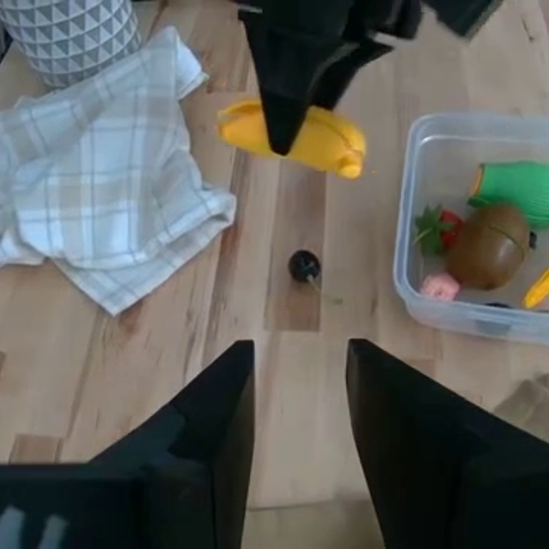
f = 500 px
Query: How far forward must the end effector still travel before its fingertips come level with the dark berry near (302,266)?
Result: 27.1 centimetres.
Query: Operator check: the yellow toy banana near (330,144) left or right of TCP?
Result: Right.
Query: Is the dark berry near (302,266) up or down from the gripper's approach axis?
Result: Down.
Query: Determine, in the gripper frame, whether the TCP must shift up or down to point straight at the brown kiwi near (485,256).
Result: Down.
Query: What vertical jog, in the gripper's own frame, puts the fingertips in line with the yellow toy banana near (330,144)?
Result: Up 2.7 centimetres.
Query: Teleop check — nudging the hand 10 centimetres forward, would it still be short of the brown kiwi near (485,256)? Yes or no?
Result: Yes.
